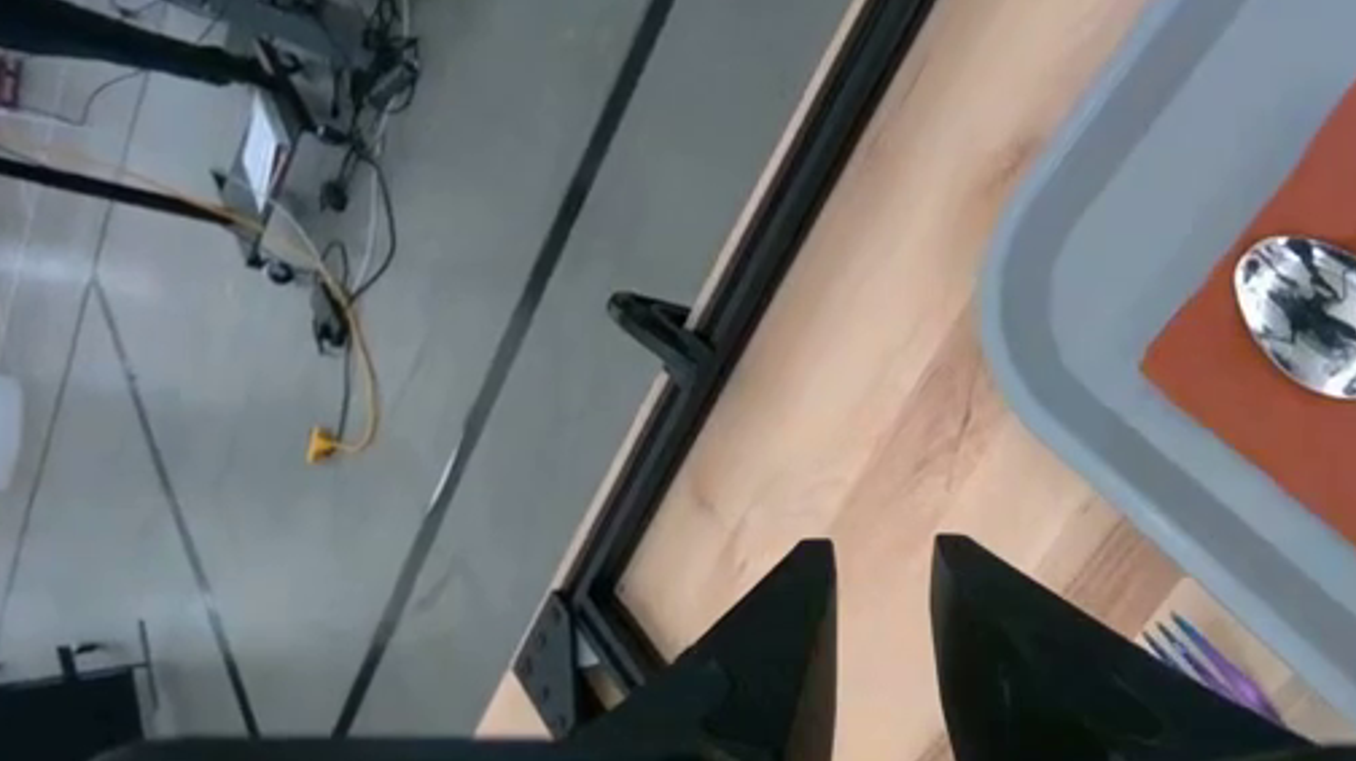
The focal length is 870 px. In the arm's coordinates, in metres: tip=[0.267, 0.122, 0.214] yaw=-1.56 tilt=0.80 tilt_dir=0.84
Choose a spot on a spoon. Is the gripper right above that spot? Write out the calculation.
Spoon: pixel (1333, 321)
Spot straight below the gripper: (1248, 568)
Gap right in the image ≈ 0.034 m
Gap up in the image ≈ 0.071 m
Image right, in the arm's axes = (cos(yaw), sin(yaw)) = (cos(-1.56), sin(-1.56)) = (0.011, -1.000)
Image up, in the arm's axes = (-sin(yaw), cos(yaw)) = (1.000, 0.011)
Move = gap right × image right + gap up × image up = 0.034 × (0.011, -1.000) + 0.071 × (1.000, 0.011) = (0.071, -0.033) m
New position = tip + move = (0.267, 0.122) + (0.071, -0.033) = (0.338, 0.089) m
Length of the move = √(0.071² + (-0.033)²) = 0.078 m
Lined up (within 0.02 m)? 0.078 ≥ 0.02, so no
